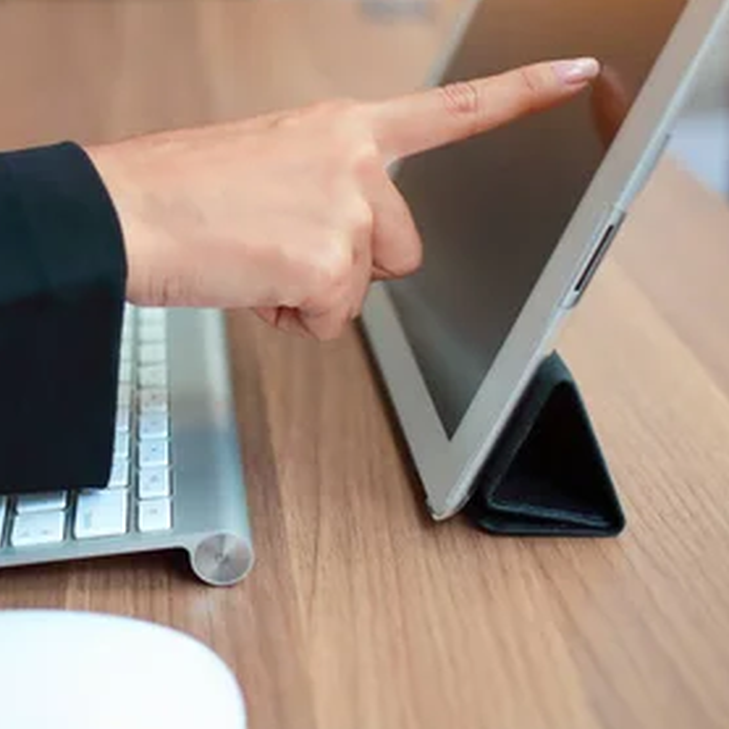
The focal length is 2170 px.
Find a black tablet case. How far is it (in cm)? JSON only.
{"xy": [549, 468], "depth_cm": 64.2}
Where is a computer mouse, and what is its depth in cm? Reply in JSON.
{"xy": [14, 701], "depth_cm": 53.6}
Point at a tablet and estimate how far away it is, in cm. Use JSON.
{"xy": [541, 161], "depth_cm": 65.9}
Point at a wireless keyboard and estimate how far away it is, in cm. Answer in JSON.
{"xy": [87, 523], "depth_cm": 61.7}
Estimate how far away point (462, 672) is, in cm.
57.5
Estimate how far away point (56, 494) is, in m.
0.631
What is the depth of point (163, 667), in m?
0.547
